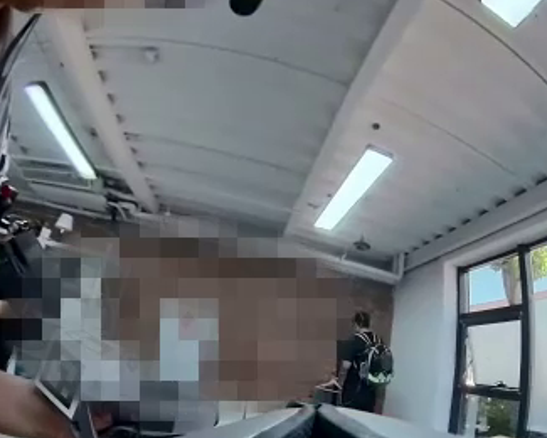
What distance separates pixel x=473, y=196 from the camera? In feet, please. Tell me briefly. Depth: 6 ft.
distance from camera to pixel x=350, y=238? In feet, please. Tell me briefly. 10 ft or so.
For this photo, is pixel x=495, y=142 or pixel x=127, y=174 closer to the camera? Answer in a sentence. That would be pixel x=495, y=142.
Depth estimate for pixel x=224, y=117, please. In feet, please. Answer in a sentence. That's 6 ft.
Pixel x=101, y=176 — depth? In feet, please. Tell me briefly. Maybe 9 ft.
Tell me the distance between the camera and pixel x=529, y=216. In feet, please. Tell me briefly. 5 ft from the camera.
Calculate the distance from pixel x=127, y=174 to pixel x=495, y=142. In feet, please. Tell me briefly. Around 10 ft, point to point.
